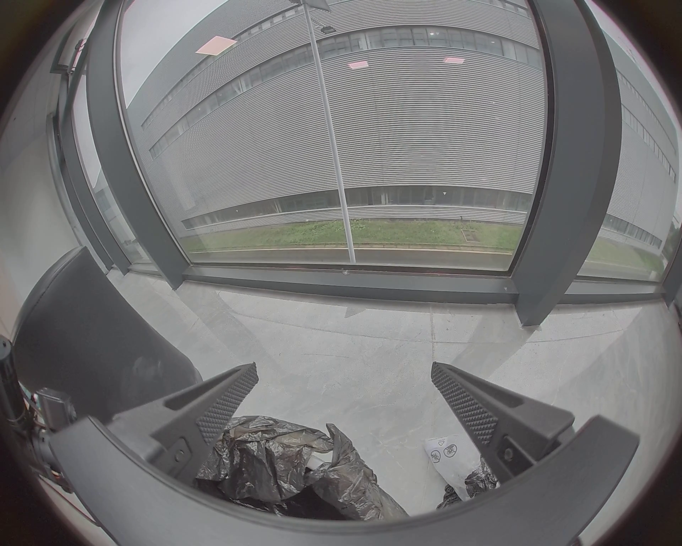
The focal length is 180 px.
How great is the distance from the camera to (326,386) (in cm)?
36.1

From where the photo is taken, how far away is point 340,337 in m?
0.45

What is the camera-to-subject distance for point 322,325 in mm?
488

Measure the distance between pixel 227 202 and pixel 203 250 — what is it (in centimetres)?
35.3

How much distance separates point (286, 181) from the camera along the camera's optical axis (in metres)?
0.46

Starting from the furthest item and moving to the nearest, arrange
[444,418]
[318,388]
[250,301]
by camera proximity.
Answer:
[250,301], [318,388], [444,418]

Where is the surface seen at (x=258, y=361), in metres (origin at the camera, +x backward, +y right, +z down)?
(-0.429, -0.214, 0.228)

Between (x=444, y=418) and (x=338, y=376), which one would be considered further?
(x=338, y=376)

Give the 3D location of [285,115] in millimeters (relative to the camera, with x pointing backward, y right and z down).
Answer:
(-338, -128, -371)

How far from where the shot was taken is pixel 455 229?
1.378 ft

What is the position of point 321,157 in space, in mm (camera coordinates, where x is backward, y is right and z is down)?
(-395, -44, -279)

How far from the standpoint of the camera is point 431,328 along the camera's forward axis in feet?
1.38

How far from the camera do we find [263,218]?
553 millimetres

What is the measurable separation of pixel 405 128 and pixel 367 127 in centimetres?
8.1

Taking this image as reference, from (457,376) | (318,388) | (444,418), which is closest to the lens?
(457,376)

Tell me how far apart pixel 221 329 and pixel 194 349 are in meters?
0.12

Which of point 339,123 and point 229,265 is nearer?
point 339,123

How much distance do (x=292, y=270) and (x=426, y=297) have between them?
1.414ft

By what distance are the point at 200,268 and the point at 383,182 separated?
0.90 meters

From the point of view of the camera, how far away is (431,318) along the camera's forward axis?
1.441ft

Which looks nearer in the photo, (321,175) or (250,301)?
(321,175)

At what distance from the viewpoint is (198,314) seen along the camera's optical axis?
60.2cm

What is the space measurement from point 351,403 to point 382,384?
0.247ft
